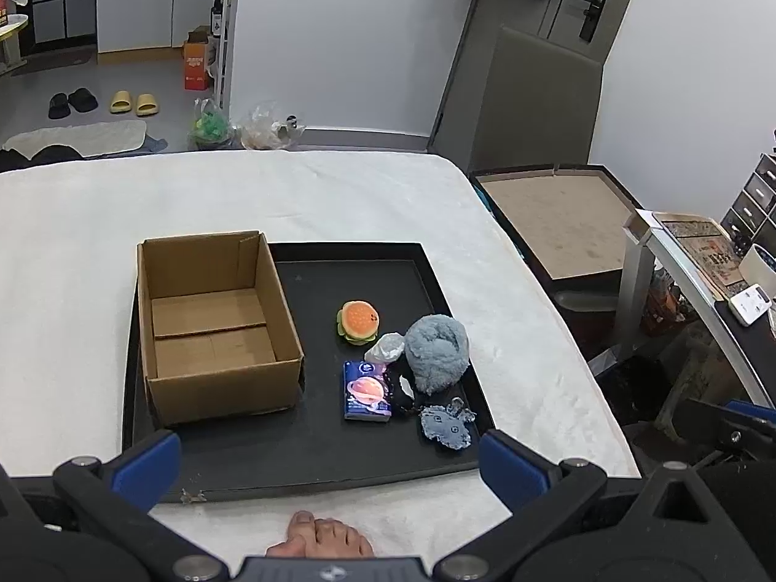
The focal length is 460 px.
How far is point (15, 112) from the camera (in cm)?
175.1
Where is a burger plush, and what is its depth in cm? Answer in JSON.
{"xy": [359, 321], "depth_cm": 56.2}
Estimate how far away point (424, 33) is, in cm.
150.9
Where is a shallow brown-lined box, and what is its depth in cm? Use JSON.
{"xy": [558, 222], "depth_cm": 84.4}
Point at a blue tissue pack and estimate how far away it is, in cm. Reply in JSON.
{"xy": [367, 389], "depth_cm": 49.9}
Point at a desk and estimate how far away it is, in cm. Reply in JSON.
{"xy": [699, 287], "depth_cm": 42.9}
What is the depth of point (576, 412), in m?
0.54
